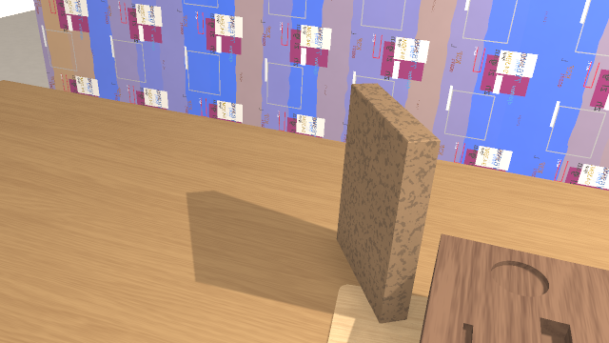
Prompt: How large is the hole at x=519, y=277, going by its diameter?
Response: 4.3 cm.

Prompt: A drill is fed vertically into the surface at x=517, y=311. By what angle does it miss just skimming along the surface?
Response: 90°.

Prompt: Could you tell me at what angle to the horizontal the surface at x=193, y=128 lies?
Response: 0°.

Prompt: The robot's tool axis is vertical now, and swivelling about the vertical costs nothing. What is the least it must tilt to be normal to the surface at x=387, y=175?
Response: 90°.

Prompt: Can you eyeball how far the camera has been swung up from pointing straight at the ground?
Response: 62°.

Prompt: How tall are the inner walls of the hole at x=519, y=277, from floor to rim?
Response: 0.5 cm.

